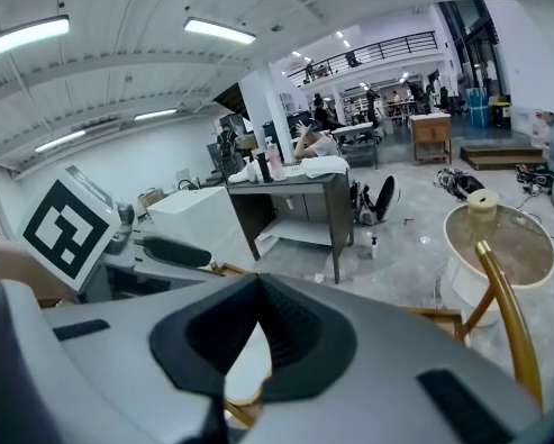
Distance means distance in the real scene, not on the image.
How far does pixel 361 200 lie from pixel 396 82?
16.788 ft

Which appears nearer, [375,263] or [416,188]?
[375,263]

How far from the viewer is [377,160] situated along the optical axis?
272.9 centimetres

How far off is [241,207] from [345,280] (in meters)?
0.947

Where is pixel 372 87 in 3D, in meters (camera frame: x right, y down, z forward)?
(3.091, -3.969, 3.908)

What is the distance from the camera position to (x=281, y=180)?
950 mm

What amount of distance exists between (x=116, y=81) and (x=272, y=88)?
3.101 metres

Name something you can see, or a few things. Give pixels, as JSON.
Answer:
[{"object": "white slipper", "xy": [239, 371]}]

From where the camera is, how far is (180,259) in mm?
200

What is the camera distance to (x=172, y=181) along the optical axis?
13.734ft

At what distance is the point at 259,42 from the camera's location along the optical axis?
2.094 metres

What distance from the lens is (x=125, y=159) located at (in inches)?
126.96

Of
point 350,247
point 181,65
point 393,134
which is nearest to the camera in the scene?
point 350,247

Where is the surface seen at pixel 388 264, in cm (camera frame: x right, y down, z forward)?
(79.4, 32.3, 113.0)

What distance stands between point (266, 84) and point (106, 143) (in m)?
4.363

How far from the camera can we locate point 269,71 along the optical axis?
2.821 m

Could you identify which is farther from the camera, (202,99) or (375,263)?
(202,99)

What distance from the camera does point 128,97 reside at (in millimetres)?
2144
